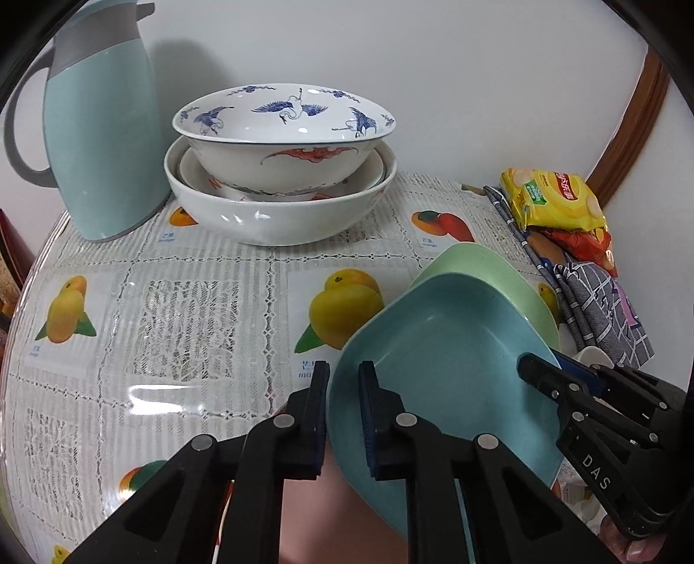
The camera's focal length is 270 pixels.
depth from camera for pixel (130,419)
11.5 cm
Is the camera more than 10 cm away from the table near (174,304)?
yep
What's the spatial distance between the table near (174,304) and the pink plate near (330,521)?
17.2 cm
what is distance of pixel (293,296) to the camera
18.5 cm
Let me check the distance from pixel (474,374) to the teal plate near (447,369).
2.1 cm
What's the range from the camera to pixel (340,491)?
11.9 cm
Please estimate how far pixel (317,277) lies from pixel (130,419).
16.8 cm
